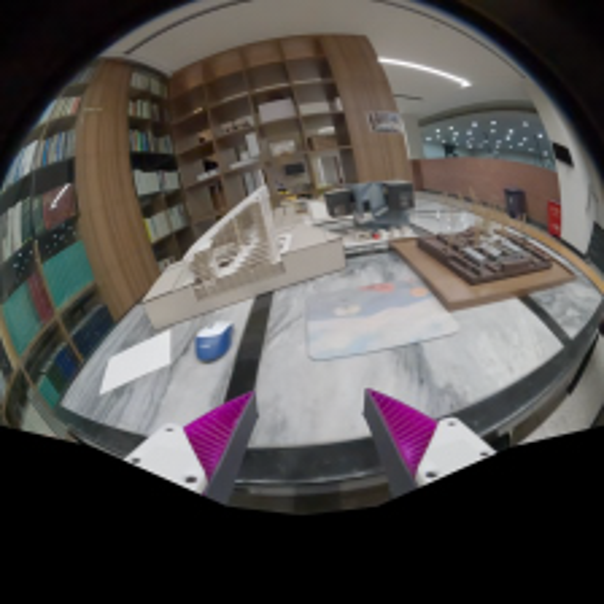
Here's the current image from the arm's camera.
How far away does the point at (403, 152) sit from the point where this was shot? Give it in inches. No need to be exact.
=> roughly 91 inches
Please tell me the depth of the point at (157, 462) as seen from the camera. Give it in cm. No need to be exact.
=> roughly 6 centimeters
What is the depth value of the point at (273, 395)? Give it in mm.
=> roughly 300 millimeters
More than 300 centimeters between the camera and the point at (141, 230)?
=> no
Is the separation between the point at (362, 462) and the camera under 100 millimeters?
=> no
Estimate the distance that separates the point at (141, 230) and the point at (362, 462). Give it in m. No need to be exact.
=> roughly 2.28 meters
